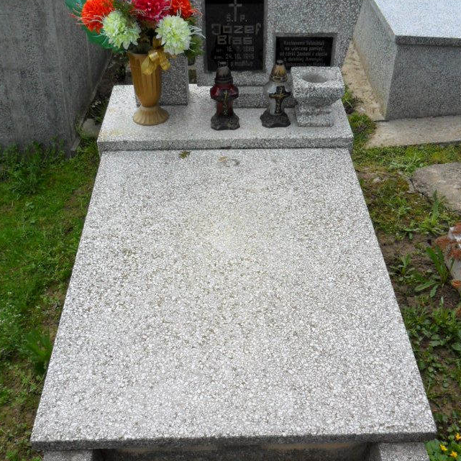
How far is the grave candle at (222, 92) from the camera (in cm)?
212.8
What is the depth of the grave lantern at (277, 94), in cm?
214.6
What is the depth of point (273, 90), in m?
2.092
